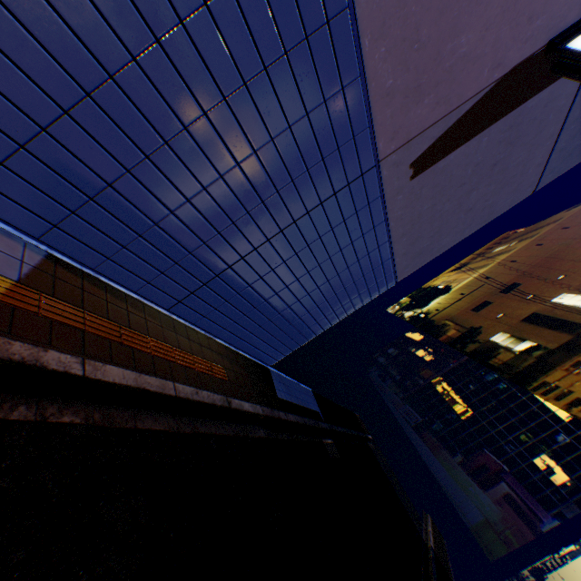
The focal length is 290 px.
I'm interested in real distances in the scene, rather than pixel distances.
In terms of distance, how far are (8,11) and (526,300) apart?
1450 inches

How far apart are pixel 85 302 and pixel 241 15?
3588mm

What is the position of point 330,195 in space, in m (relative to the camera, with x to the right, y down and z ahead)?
(0.69, -1.62, 4.97)

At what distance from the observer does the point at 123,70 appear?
275 cm

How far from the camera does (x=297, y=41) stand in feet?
10.4

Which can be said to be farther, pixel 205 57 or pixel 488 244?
pixel 488 244

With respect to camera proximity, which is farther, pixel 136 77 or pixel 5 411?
pixel 136 77

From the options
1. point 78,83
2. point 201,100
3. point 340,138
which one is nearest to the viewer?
point 78,83

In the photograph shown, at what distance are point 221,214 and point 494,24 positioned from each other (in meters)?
4.65

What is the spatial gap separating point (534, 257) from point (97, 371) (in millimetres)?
45357

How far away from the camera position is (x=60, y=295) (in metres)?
3.33

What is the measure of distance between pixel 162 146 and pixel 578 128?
9.20m

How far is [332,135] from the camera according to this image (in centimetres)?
418

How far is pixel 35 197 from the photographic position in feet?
10.4

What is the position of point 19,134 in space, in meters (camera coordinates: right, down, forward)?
(-2.57, -1.48, 2.76)

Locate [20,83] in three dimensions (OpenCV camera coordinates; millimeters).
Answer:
(-2351, -1798, 2529)

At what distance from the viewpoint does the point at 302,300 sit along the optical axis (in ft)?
22.7

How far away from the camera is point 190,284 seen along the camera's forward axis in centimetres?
504

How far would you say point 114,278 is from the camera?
431 cm

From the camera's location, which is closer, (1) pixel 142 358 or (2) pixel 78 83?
(2) pixel 78 83

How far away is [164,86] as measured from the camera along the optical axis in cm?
297

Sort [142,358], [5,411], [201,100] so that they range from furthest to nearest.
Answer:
[142,358], [201,100], [5,411]

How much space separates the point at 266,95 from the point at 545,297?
34162mm
